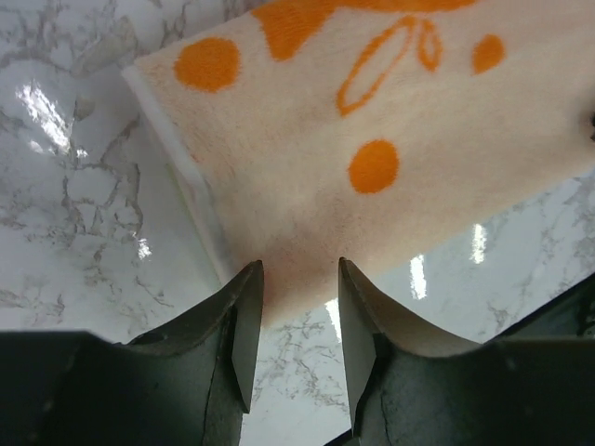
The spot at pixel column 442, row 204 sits 0.183 m from the camera.
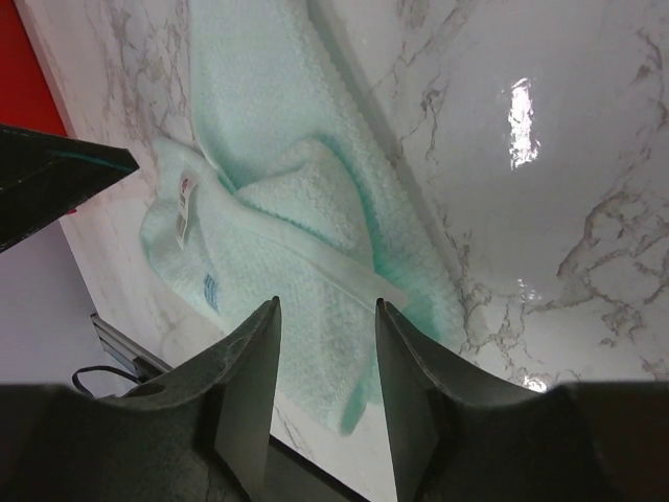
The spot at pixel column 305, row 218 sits 0.168 m from the camera.
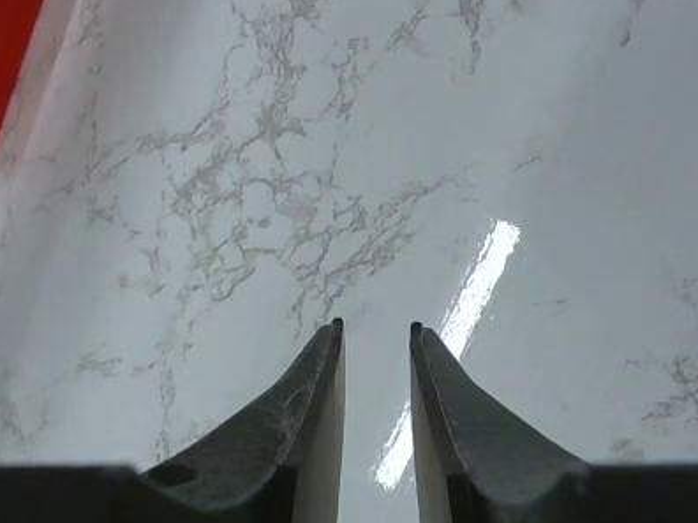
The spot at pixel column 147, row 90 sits 0.417 m from the camera.
